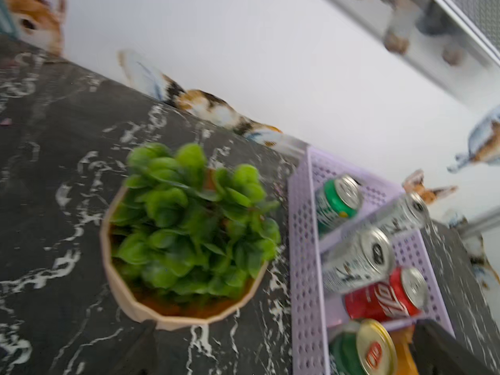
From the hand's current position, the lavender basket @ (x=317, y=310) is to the right.
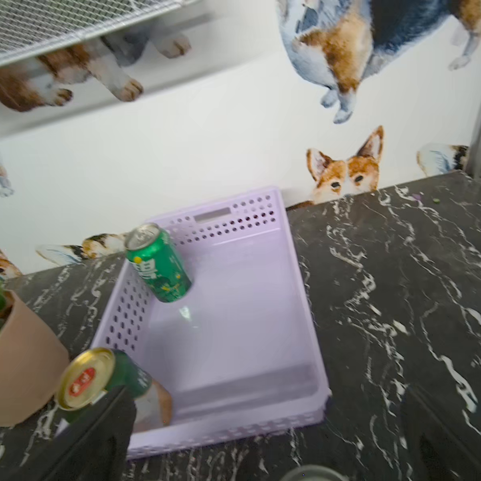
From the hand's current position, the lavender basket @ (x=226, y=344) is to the left.
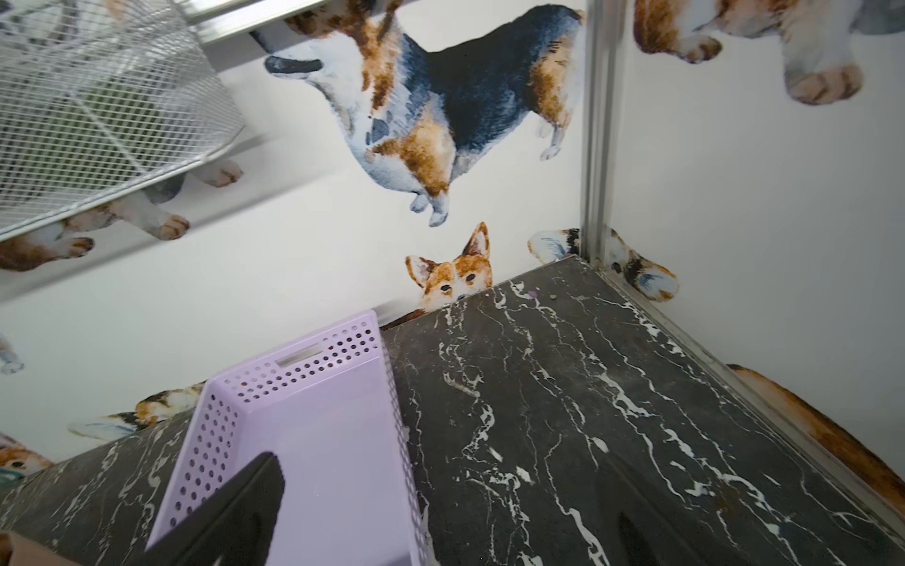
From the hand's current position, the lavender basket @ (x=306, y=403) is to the left.
